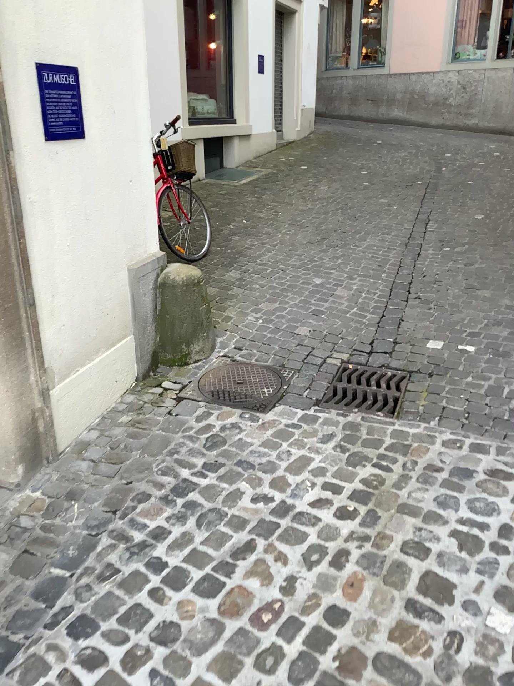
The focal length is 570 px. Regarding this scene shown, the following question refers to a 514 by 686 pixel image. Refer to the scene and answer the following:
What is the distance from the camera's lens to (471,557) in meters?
1.91

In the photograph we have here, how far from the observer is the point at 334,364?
3311mm

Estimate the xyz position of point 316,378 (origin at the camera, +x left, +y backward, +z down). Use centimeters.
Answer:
(-34, -318, 24)

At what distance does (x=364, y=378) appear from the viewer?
3172mm

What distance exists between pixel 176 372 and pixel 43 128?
59.1 inches

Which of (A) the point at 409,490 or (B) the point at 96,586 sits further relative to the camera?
(A) the point at 409,490

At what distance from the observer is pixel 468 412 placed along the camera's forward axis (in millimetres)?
2760

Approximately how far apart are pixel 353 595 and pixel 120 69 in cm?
246

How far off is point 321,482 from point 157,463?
714 millimetres

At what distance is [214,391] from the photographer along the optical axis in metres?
3.06

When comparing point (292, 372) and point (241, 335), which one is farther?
point (241, 335)

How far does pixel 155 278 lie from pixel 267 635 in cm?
203

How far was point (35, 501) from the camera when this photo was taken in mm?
2268

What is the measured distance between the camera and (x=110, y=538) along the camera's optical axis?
2062 mm

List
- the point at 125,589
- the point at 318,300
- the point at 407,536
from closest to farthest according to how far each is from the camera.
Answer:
1. the point at 125,589
2. the point at 407,536
3. the point at 318,300

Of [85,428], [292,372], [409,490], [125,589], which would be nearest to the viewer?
[125,589]

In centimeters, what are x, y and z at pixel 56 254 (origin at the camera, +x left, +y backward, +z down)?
(83, -236, -34)

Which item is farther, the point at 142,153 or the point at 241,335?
the point at 241,335

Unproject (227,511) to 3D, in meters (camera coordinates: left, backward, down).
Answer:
(0.11, -2.17, 0.67)

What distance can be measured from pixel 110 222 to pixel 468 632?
2.21 metres

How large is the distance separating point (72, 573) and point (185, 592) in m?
0.40

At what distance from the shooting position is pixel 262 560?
194 centimetres

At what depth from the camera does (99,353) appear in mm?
2752
